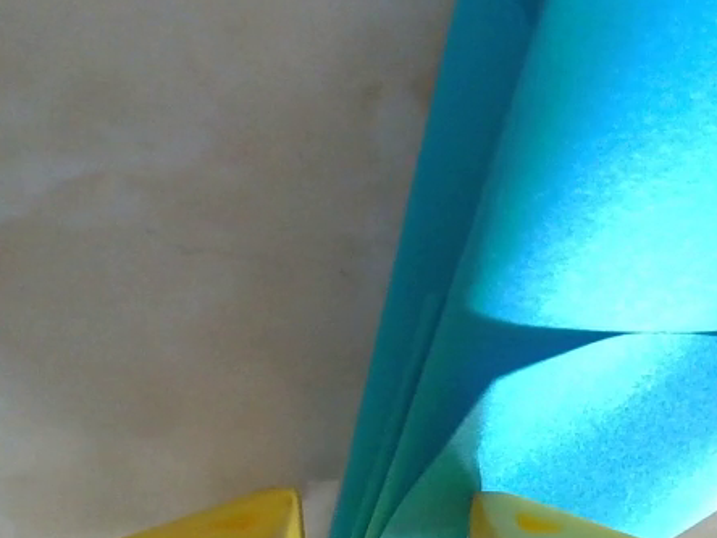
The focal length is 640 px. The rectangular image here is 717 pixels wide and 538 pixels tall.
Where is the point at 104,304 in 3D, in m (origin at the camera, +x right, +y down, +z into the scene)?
(-0.037, 0.005, 0.093)

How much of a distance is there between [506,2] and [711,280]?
0.155 feet

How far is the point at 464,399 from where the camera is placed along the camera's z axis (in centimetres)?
8.8

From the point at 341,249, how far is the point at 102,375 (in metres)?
0.040

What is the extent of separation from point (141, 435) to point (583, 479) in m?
0.068

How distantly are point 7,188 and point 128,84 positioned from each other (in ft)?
0.073

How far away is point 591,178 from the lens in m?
0.082

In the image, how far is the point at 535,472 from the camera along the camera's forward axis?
0.303 feet

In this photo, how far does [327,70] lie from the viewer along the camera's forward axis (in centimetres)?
8.6

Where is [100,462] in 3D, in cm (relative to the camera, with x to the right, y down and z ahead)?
(-4.0, 3.0, 9.8)

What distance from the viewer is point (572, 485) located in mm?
94

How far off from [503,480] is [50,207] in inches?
2.96

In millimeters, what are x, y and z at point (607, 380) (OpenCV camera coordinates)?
(36, 16, 89)

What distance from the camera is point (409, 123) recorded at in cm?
8.8

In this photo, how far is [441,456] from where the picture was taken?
3.54 inches

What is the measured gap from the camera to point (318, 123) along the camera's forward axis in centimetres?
8.8

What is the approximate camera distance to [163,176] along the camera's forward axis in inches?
3.49

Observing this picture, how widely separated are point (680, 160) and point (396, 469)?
0.057m
